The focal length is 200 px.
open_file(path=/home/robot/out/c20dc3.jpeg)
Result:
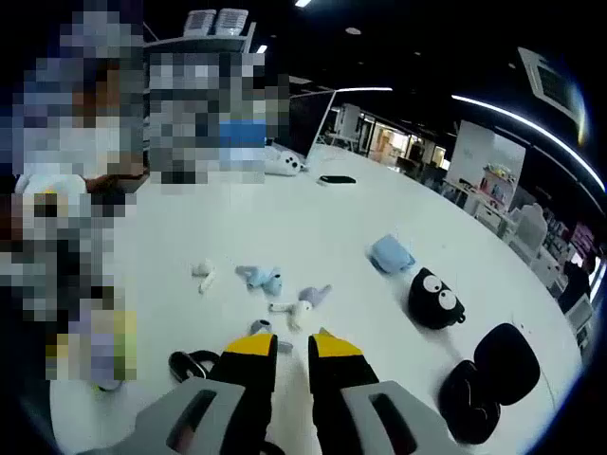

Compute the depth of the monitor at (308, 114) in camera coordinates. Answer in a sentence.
The distance from the camera to the monitor at (308, 114) is 54.7 cm.
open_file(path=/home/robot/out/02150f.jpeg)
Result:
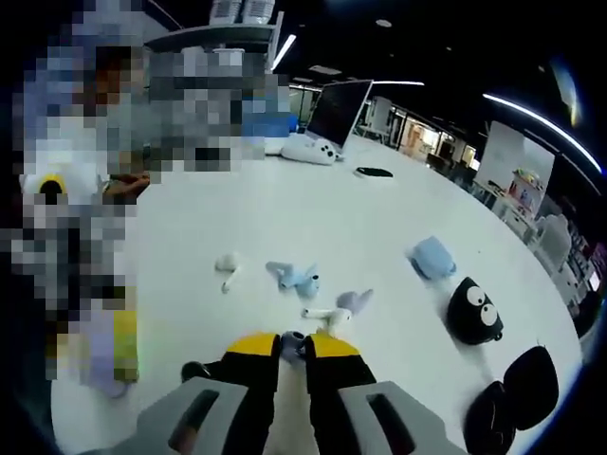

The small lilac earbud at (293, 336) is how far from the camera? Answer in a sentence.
The small lilac earbud at (293, 336) lies at roughly 11.3 cm from the camera.
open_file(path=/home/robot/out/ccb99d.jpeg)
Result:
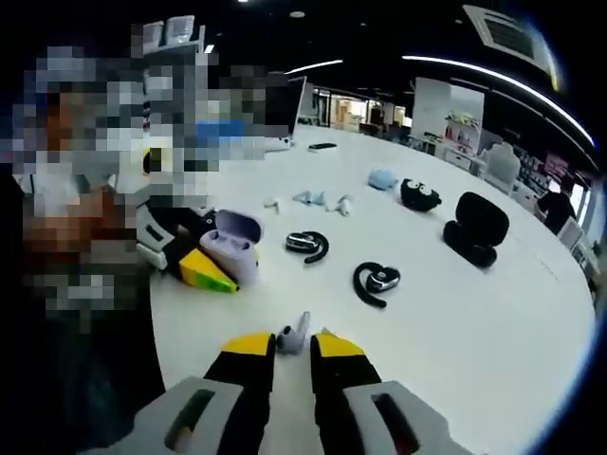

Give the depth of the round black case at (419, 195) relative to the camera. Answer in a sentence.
The z-distance from the camera to the round black case at (419, 195) is 26.5 cm.
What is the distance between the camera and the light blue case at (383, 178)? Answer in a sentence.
The distance between the lens and the light blue case at (383, 178) is 33.1 cm.
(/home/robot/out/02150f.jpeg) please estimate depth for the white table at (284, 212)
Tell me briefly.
The depth of the white table at (284, 212) is 25.2 cm.
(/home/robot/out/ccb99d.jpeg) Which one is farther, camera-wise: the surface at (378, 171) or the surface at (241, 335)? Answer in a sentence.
In terms of distance to the camera, between the surface at (378, 171) and the surface at (241, 335) the larger belongs to the surface at (378, 171).
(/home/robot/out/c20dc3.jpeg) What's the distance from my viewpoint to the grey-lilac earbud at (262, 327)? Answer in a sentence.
The z-distance from the camera to the grey-lilac earbud at (262, 327) is 13.3 cm.
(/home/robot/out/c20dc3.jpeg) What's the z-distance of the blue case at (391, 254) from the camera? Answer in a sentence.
The z-distance from the camera to the blue case at (391, 254) is 22.2 cm.
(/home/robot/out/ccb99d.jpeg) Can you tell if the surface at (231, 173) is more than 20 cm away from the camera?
Yes.
